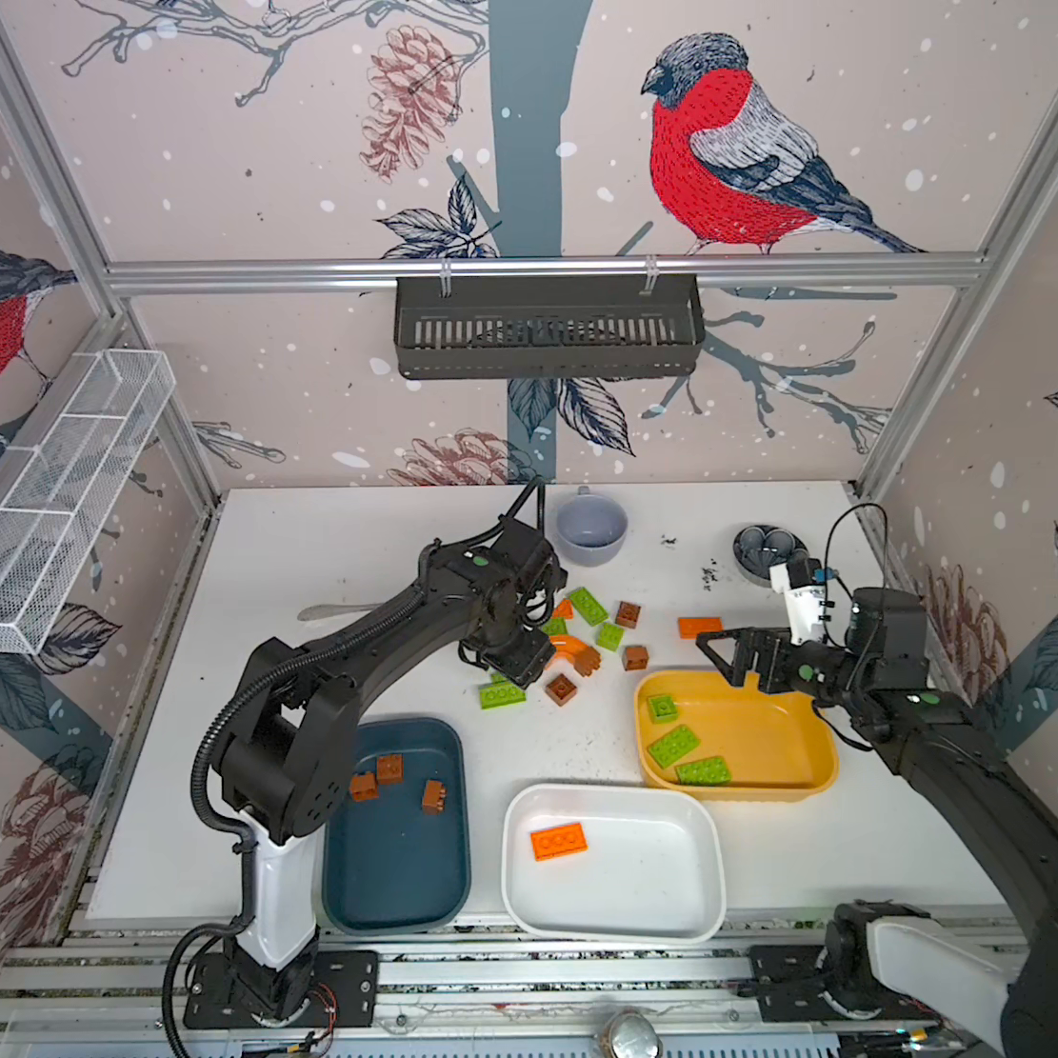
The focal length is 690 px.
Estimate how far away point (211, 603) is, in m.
1.103
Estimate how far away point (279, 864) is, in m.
0.555
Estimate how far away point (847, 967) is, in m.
0.669
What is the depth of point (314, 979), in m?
0.745
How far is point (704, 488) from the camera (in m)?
1.273
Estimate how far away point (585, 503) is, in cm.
114.8
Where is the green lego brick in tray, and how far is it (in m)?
(683, 740), 0.926 m
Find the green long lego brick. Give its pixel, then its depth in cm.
(713, 770), 89.7 cm
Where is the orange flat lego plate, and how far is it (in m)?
(550, 842), 0.839 m
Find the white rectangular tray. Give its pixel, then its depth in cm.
(581, 860), 83.0 cm
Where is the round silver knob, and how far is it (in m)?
(628, 1035), 0.624 m
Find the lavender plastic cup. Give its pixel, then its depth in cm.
(591, 528), 113.5 cm
